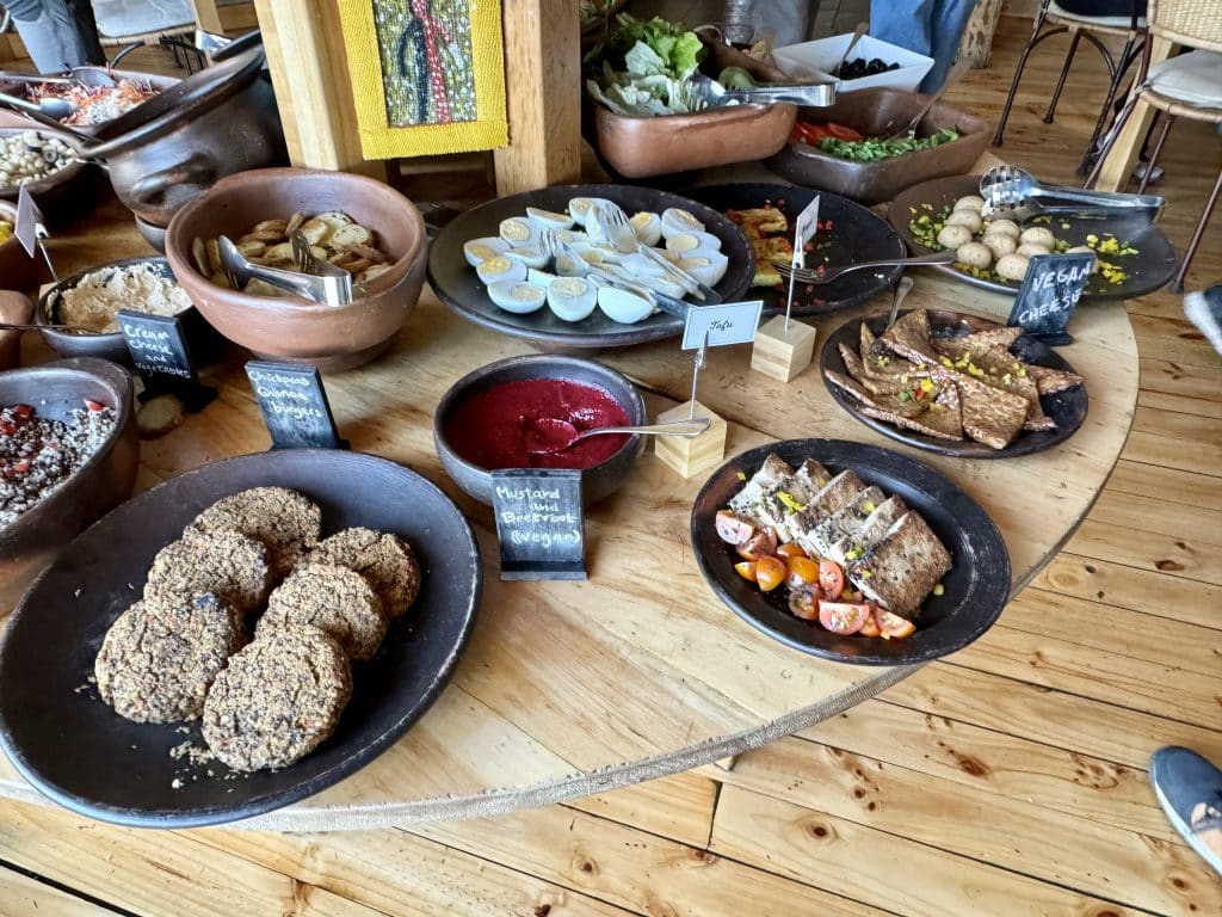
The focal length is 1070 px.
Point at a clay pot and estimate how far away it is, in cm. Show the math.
Pixel: (298, 313)
Opposite edges: (166, 235), (418, 291)
Apparent size = sqrt((418 - 166)^2 + (291 - 235)^2) = 258 px
Real size ≈ 25.8 cm
Distance = focal length * real size / apparent size = 1070 * 25.8 / 258 = 107.0 cm
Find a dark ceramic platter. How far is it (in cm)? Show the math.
Pixel: (544, 321)
Opposite edges: (429, 272), (754, 258)
Apparent size = sqrt((754 - 429)^2 + (272 - 258)^2) = 325 px
Real size ≈ 35.4 cm
Distance = focal length * real size / apparent size = 1070 * 35.4 / 325 = 116.5 cm
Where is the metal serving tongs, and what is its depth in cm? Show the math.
Pixel: (1056, 197)
Opposite edges: (980, 190), (1161, 209)
Apparent size = sqrt((1161 - 980)^2 + (209 - 190)^2) = 182 px
Real size ≈ 24.1 cm
Distance = focal length * real size / apparent size = 1070 * 24.1 / 182 = 141.7 cm
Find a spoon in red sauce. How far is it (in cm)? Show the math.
Pixel: (569, 435)
Opposite edges: (525, 437), (711, 422)
Apparent size = sqrt((711 - 525)^2 + (437 - 422)^2) = 187 px
Real size ≈ 17.7 cm
Distance = focal length * real size / apparent size = 1070 * 17.7 / 187 = 101.3 cm
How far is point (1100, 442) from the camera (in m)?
1.081
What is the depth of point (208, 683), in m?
0.834
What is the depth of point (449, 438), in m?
1.004
